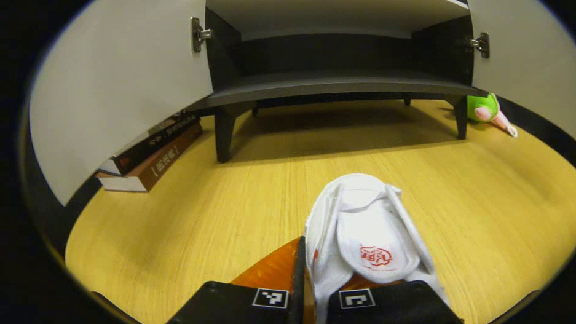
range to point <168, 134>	32.2 cm
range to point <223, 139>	29.5 cm
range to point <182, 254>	17.1 cm
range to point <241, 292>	6.8 cm
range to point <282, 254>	11.8 cm
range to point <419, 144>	27.7 cm
